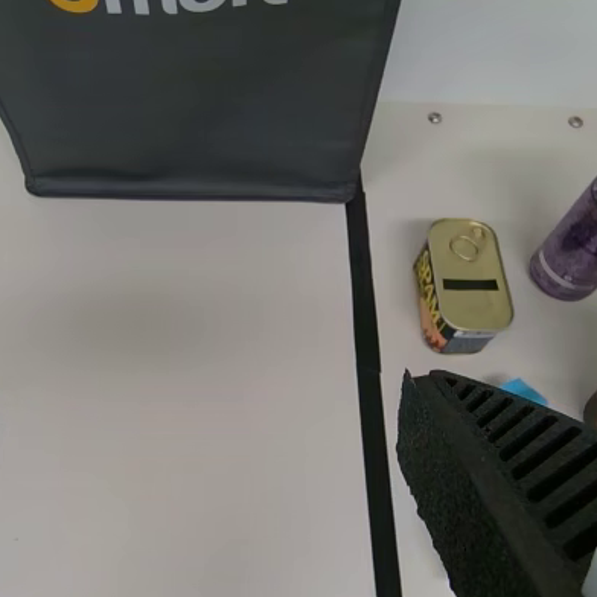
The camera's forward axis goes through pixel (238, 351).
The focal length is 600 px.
where is the black strip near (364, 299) relative to the camera? answer as x, y, z in inches, using x right, y up, z forward. (4.2, 1.7, 19.8)
